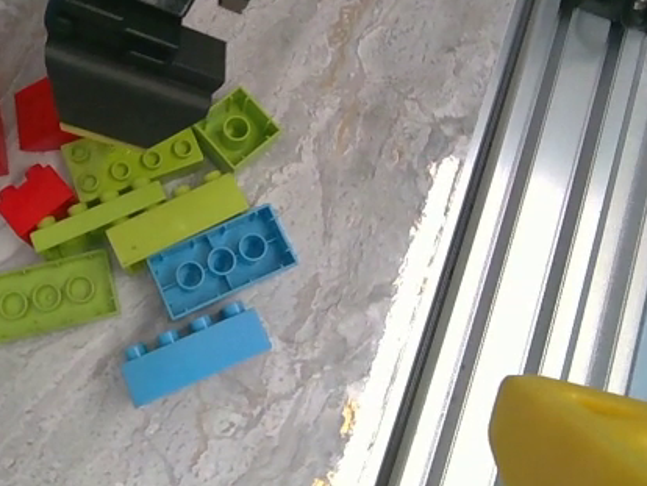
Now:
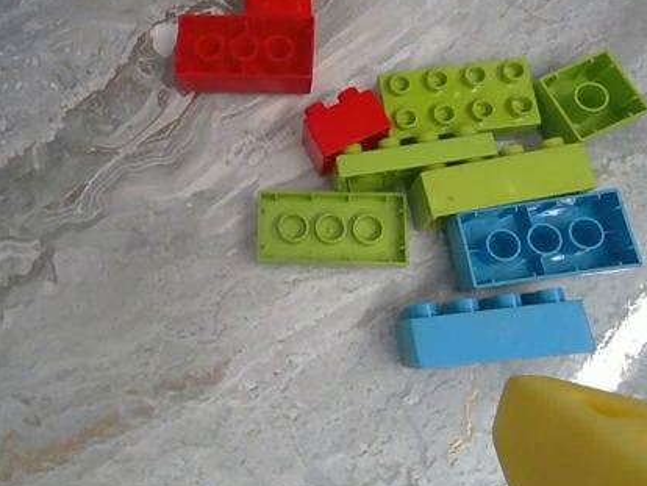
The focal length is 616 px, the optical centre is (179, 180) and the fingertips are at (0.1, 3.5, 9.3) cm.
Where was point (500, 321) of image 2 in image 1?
[197, 343]
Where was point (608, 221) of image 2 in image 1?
[269, 231]
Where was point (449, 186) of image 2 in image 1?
[130, 238]
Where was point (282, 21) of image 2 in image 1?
out of view
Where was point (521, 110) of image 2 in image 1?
[184, 152]
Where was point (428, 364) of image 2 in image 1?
[147, 398]
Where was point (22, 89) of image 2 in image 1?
out of view
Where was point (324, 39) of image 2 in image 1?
[15, 119]
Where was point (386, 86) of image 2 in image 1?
[68, 156]
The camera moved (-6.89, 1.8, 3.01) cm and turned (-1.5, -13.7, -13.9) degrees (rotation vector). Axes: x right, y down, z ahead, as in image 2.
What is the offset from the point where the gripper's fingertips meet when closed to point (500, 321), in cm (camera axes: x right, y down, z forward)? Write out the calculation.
Same point in image 1: (197, 343)
Lens distortion: small
Without the rotation = (197, 343) rotated by (1.5, 13.7, 13.9) degrees = (307, 348)
Disparity in x = 307 − 500 = -193 px
Pixels from centre = 307 − 179 = 128 px
Depth = (focal length × move right − pixels from centre × move ahead) / disparity = (616 × (-6.89) − 128 × 3.01) / (-193) = (-4244.24 − 385.28) / (-193) = -4629.52 / (-193) = 24.0 cm
Right of the camera = (x − centre x) × depth / focal length = (500 − 179) × 24.0 / 616 = 12.5 cm
Down from the camera = (y − centre y) × depth / focal length = (321 − 180) × 24.0 / 616 = 5.5 cm
Offset = (right, down, depth) − fingertips = (12.5, 5.5, 24.0) − (0.1, 3.5, 9.3) = (12.4, 2.0, 14.7) cm
Between the fingers? no
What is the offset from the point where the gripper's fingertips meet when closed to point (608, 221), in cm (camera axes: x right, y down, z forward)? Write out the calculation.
Same point in image 1: (269, 231)
Lens distortion: small
Without the rotation = (269, 231) rotated by (1.5, 13.7, 13.9) degrees = (412, 258)
Disparity in x = 412 − 608 = -196 px
Pixels from centre = 412 − 179 = 233 px
Depth = (focal length × move right − pixels from centre × move ahead) / disparity = (616 × (-6.89) − 233 × 3.01) / (-196) = (-4244.24 − 701.33) / (-196) = -4945.57 / (-196) = 25.2 cm
Right of the camera ≈ 17.8 cm
Down from the camera ≈ 1.7 cm
Offset = (right, down, depth) − fingertips = (17.8, 1.7, 25.2) − (0.1, 3.5, 9.3) = (17.7, -1.8, 15.9) cm
Between the fingers? no
